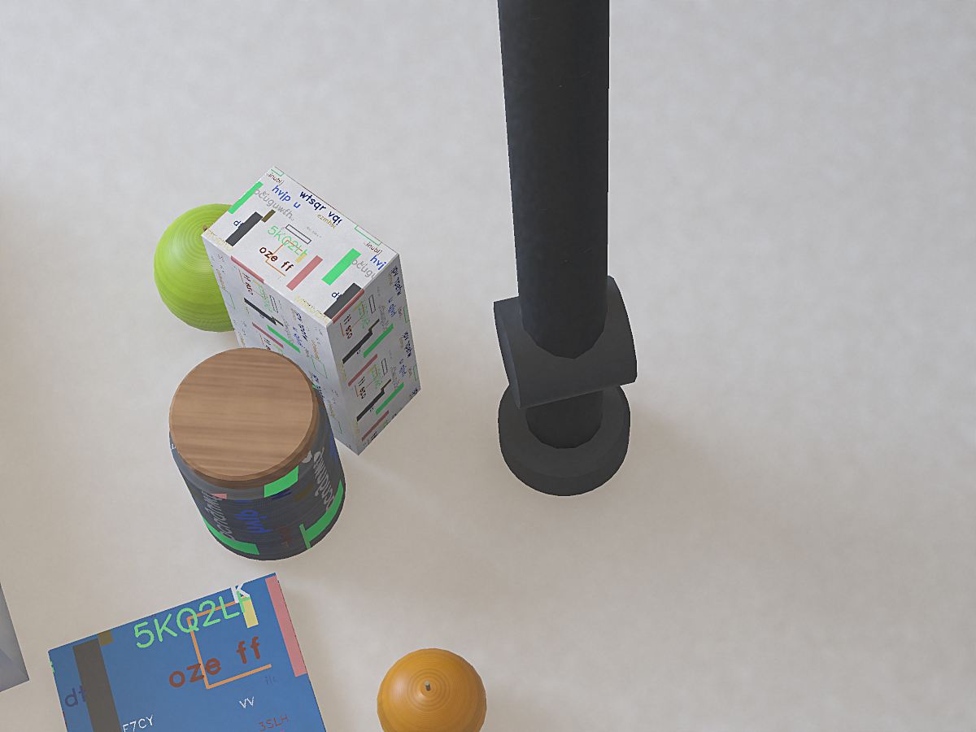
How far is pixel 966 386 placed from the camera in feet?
3.351

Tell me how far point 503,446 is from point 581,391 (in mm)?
103

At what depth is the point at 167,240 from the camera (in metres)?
1.014

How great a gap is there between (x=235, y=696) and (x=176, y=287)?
0.246 meters

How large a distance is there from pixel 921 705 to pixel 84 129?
65.2 cm

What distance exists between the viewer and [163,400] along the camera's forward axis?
1038 millimetres

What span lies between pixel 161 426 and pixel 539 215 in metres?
0.353

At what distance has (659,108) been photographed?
112.7 cm

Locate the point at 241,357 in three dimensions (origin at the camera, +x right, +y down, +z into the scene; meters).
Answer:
(-0.134, -0.005, 0.919)

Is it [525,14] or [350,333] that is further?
[350,333]

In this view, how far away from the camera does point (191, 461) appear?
892mm

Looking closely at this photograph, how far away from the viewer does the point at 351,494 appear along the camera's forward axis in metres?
1.003

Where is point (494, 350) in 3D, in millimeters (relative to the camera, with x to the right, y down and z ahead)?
(4, -10, 1046)

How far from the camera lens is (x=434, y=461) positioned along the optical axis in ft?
3.318

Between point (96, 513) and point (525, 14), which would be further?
point (96, 513)

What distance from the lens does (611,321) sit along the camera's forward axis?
88.0 cm

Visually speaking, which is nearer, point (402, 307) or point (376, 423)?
point (402, 307)
